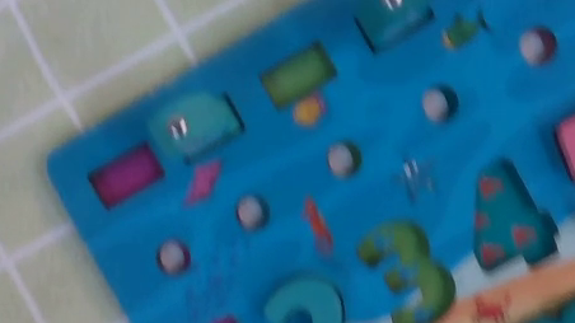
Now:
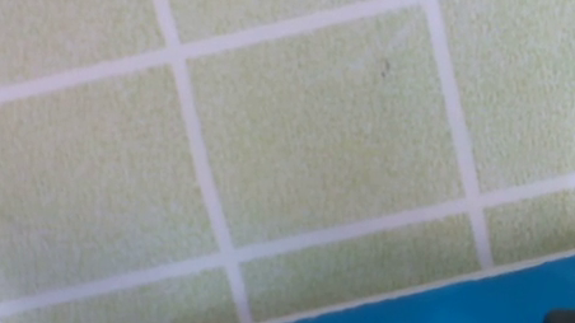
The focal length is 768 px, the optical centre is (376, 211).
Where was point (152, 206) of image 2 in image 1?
[132, 18]
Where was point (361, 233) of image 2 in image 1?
[243, 2]
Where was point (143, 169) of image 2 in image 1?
[123, 0]
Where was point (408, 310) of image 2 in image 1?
[276, 31]
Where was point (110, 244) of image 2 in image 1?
[116, 44]
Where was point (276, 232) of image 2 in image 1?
[200, 14]
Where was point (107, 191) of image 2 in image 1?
[108, 16]
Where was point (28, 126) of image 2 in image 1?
out of view
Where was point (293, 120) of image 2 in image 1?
out of view
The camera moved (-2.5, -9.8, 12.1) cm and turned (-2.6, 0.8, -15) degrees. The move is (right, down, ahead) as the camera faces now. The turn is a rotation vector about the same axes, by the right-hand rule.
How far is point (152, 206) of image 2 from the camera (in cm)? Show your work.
Same point in image 1: (132, 18)
Lens distortion: small
Without the rotation = (132, 18) rotated by (2.6, -0.8, 15) degrees = (181, -79)
Parallax in y = -79 - 206 = -285 px
Pixels from centre = -79 - 211 = -290 px
Depth = (focal length * move down - pixels from centre * move ahead) / parallax = (768 * (-9.8) - (-290) * 12.1) / (-285) = (-7526.4 - (-3509)) / (-285) = -4017.4 / (-285) = 14.1 cm
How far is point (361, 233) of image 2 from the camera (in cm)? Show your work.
Same point in image 1: (243, 2)
Lens distortion: small
Without the rotation = (243, 2) rotated by (2.6, -0.8, 15) degrees = (294, -65)
Parallax in y = -65 - 233 = -298 px
Pixels from centre = -65 - 211 = -276 px
Depth = (focal length * move down - pixels from centre * move ahead) / parallax = (768 * (-9.8) - (-276) * 12.1) / (-298) = (-7526.4 - (-3339.6)) / (-298) = -4186.8 / (-298) = 14.0 cm
